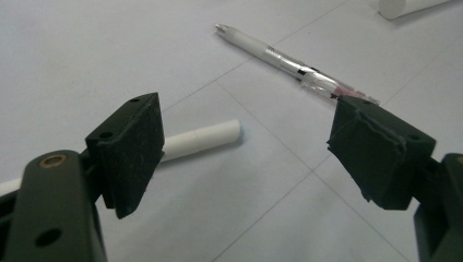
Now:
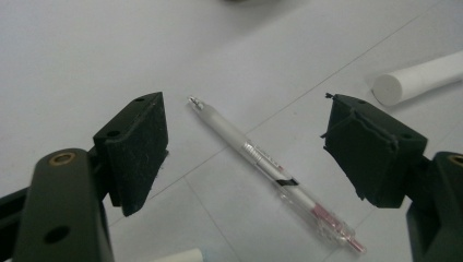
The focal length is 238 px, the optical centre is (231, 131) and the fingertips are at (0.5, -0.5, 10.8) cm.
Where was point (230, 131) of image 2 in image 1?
[252, 44]
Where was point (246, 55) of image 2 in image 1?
out of view
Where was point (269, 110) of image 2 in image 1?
[285, 32]
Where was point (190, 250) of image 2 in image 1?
[228, 121]
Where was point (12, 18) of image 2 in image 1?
out of view
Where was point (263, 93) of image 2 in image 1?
[279, 21]
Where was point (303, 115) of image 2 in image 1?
[317, 33]
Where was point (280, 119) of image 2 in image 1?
[296, 37]
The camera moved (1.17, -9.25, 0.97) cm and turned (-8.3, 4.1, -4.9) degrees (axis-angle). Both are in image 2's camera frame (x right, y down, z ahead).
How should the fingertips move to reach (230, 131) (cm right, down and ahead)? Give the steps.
Match in image 1: (252, 44)
Lens distortion: small
With the camera's turn undone = (252, 44) rotated by (8.3, -4.1, 4.9) degrees = (245, 5)
Shift in y = 5 − 131 = -126 px
Pixels from centre = 5 − 131 = -126 px
Depth = (focal length × move down − pixels from centre × move ahead) / shift = (238 × (-9.25) − (-126) × 0.97) / (-126) = (-2201.5 − (-122.22)) / (-126) = -2079.28 / (-126) = 16.5 cm
Right of the camera = (x − centre x) × depth / focal length = (230 − 231) × 16.5 / 238 = -0.1 cm
Down from the camera = (y − centre y) × depth / focal length = (131 − 131) × 16.5 / 238 = 0.0 cm
From the fingertips = (right, down, depth) − fingertips = (-0.1, 0.0, 16.5) − (0.5, -0.5, 10.8) = (-0.6, 0.5, 5.7) cm
Between the fingers? no
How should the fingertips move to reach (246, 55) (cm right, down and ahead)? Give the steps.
Match in image 1: out of view, so can't triangulate
Depth ≈ 19.9 cm
Right of the camera = (x − centre x) × depth / focal length = (246 − 231) × 19.9 / 238 = 1.3 cm
Down from the camera = (y − centre y) × depth / focal length = (55 − 131) × 19.9 / 238 = -6.4 cm
From the fingertips = (right, down, depth) − fingertips = (1.3, -6.4, 19.9) − (0.5, -0.5, 10.8) = (0.8, -5.9, 9.1) cm
Between the fingers? no
